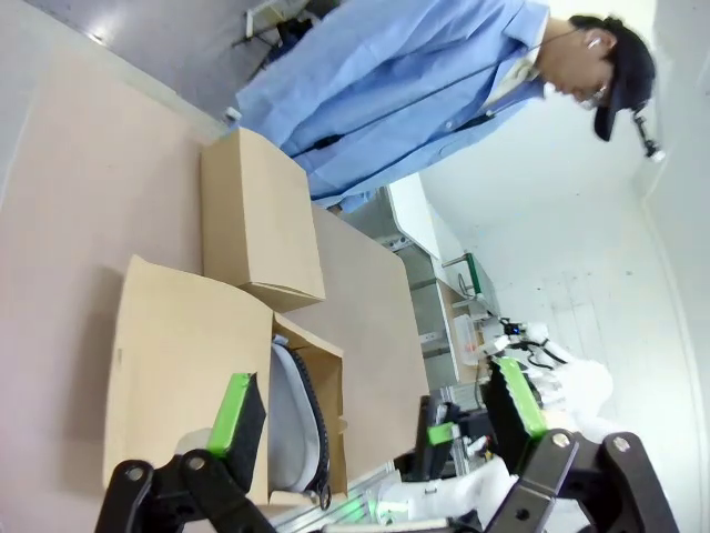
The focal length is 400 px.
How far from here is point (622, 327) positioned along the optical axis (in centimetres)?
269.9

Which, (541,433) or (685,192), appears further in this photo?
(685,192)

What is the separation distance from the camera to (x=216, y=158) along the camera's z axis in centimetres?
55.9

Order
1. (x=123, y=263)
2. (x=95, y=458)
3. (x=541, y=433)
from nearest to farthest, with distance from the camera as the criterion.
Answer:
(x=541, y=433) < (x=95, y=458) < (x=123, y=263)

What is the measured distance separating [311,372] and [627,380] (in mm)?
2983

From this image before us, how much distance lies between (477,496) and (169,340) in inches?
34.82

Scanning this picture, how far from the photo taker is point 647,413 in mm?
2383

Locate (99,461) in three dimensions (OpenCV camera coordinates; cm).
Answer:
(-25.3, 18.7, 31.1)

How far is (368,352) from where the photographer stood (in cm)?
92.5

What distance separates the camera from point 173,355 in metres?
0.360

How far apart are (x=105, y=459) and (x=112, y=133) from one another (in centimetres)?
38.9

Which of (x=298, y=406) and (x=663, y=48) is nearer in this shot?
(x=298, y=406)

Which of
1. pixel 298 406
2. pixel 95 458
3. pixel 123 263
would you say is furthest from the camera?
pixel 298 406

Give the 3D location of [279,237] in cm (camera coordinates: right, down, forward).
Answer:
(-10.7, -5.0, 56.2)

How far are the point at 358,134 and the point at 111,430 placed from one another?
63.8 cm

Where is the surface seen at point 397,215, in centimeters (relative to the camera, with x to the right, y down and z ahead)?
(17.7, -23.2, 164.1)

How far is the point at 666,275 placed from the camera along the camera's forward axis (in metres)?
2.616

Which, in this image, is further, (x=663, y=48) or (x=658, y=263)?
(x=658, y=263)

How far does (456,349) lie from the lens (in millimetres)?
1998

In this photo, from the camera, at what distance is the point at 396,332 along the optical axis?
110.6cm

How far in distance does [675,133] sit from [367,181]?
2885 millimetres

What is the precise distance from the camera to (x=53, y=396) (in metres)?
0.292

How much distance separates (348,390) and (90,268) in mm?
561
